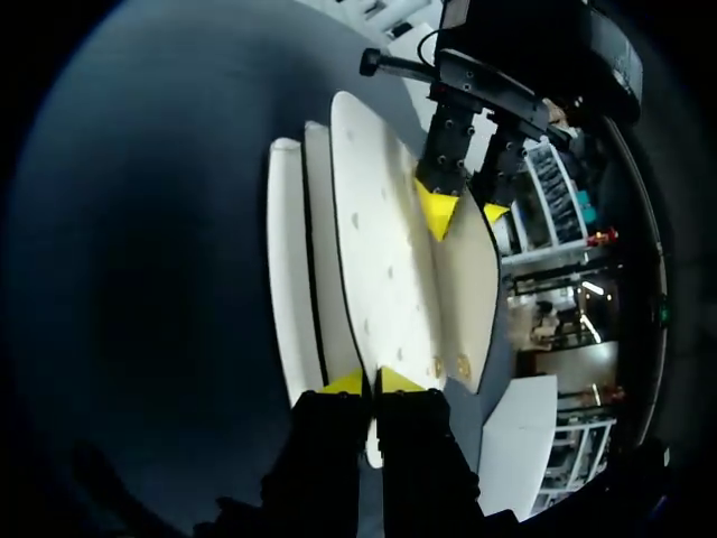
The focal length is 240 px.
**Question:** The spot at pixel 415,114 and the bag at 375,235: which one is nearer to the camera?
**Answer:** The bag at 375,235.

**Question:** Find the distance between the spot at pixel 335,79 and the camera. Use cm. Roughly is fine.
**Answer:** Roughly 22 cm.

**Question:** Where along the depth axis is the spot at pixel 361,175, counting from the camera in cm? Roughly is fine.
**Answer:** Roughly 13 cm.

